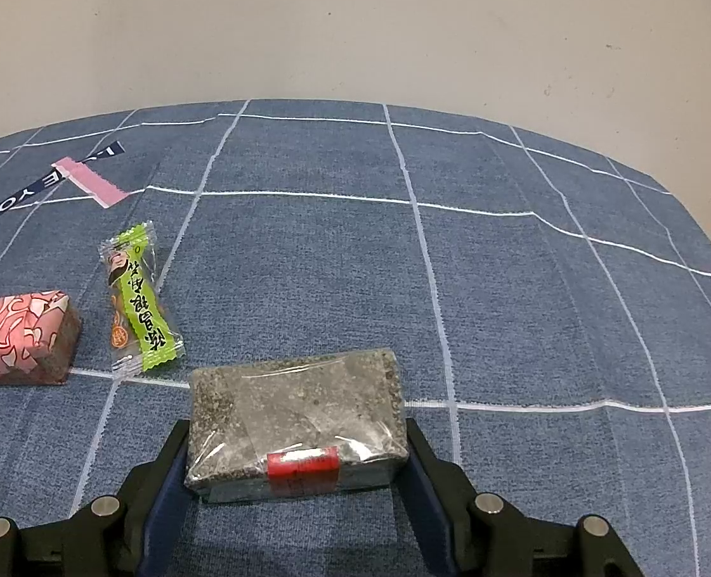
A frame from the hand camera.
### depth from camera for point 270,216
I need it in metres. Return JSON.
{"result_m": 0.199}

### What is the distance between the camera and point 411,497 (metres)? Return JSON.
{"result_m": 0.089}

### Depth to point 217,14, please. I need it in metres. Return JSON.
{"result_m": 0.273}

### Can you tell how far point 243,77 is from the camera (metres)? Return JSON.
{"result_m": 0.319}

